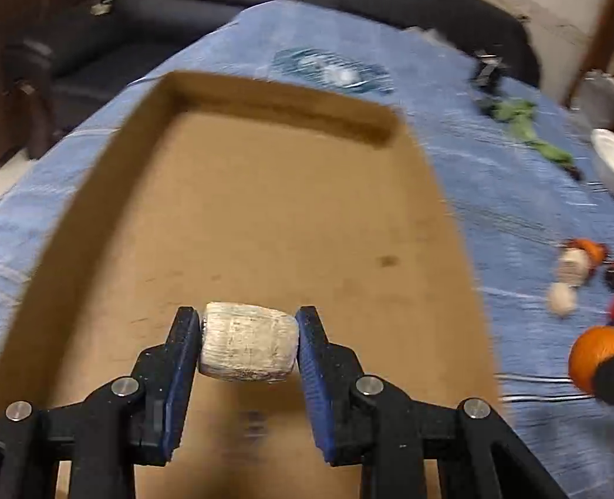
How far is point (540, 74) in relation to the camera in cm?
118.0

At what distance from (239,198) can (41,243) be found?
12.5 cm

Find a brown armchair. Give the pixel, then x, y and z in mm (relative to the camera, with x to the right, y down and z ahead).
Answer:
[13,22], at (-1025, -820, 776)

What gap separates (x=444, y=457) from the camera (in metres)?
0.07

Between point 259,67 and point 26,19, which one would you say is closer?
point 259,67

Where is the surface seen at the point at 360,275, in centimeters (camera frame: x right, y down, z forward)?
(3.1, 1.5, 20.9)

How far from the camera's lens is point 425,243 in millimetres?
230

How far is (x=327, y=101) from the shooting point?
281 millimetres

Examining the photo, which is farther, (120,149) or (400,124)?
(400,124)

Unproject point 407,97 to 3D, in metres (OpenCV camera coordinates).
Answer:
(0.128, -0.181, 0.403)

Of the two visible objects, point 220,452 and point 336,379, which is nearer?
point 336,379

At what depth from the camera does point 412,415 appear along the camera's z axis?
7.2 cm

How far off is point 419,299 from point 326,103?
6.86 inches

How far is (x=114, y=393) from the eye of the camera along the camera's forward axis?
0.231 feet

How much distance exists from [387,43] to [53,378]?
651 millimetres

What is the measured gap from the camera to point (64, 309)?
0.455ft

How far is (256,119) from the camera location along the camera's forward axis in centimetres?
28.8

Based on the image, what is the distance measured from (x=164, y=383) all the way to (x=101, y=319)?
0.10 meters
